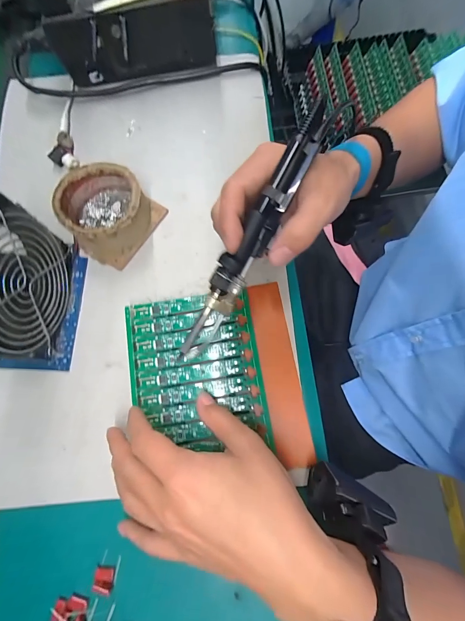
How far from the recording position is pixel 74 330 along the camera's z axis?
30.3 centimetres

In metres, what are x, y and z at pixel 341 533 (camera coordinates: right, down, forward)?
(0.080, 0.163, 0.217)

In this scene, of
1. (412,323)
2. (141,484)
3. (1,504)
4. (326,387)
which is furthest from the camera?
(326,387)

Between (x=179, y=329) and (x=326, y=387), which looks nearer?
(x=179, y=329)

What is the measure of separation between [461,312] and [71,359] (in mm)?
388

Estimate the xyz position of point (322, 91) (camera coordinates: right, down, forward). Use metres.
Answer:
(0.166, -0.402, 0.545)

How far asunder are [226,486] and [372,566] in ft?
0.36

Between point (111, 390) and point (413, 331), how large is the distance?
0.34 meters

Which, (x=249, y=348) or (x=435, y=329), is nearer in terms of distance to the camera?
(x=249, y=348)

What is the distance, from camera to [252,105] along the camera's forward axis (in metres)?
0.37

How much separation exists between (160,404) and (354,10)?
3.760ft

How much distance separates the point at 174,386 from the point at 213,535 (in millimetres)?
125

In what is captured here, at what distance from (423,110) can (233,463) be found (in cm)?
37.6

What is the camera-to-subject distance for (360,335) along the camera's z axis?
0.41 metres

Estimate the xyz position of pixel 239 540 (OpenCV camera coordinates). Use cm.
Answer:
(0.4, 13.4, 17.3)

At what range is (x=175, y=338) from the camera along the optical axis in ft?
0.94

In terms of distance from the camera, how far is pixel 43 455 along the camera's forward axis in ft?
0.90

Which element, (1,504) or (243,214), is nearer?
(243,214)

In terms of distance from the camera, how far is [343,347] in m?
0.47

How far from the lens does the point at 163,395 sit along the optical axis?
27.3cm

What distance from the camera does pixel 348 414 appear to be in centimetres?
47.6

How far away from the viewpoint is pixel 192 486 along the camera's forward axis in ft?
0.61

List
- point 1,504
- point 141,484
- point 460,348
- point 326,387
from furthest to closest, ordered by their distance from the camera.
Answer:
point 326,387, point 460,348, point 1,504, point 141,484
